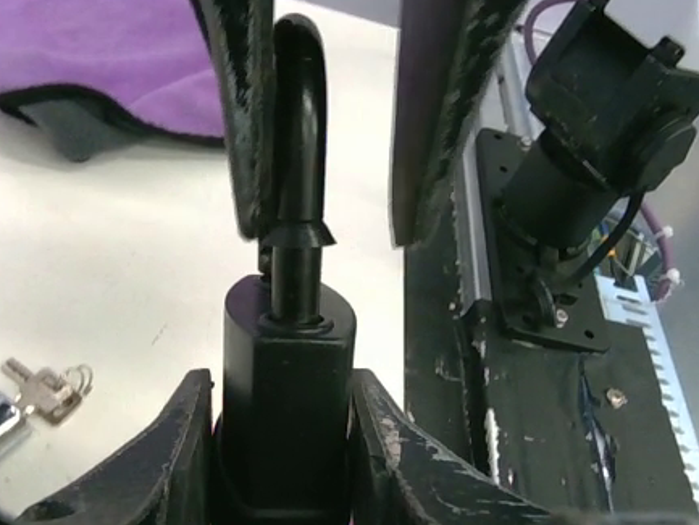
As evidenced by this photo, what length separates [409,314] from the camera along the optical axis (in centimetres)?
39.1

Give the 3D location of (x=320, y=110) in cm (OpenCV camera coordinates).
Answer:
(-0.5, -2.4, 10.3)

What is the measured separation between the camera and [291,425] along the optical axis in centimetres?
10.4

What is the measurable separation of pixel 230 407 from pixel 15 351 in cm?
22.0

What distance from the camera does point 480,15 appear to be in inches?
3.44

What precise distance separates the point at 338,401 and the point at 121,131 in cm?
31.7

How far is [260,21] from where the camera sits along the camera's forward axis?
87 mm

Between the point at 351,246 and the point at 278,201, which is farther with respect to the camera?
the point at 351,246

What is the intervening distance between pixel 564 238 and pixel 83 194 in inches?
11.58

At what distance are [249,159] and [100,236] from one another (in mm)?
269

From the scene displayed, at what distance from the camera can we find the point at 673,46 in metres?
0.312

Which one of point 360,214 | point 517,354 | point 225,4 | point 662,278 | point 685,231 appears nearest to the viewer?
point 225,4

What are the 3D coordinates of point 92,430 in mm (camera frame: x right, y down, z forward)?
(-114, 74, 266)

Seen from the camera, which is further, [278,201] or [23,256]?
[23,256]

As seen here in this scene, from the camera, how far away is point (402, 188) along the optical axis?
106 mm

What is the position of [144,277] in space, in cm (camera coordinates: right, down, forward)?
(-11.0, 0.8, 32.9)

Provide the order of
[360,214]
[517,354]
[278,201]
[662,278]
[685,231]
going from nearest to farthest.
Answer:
[278,201] < [517,354] < [360,214] < [662,278] < [685,231]

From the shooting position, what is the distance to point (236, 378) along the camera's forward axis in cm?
10.5

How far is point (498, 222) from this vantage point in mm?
430

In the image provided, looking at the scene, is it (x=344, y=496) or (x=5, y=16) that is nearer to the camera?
(x=344, y=496)

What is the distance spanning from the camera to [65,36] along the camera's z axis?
0.434 m

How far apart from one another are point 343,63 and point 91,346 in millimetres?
335
